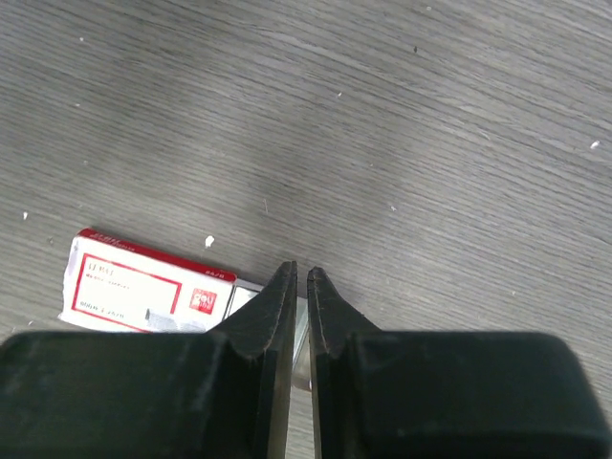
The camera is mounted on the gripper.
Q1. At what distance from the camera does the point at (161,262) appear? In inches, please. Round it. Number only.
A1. 6

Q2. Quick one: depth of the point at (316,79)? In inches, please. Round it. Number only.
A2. 6

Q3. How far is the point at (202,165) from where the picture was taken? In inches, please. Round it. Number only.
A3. 6

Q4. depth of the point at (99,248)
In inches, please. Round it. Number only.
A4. 6

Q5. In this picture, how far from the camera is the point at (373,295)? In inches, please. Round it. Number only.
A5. 7

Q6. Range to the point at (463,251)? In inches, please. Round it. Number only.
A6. 7

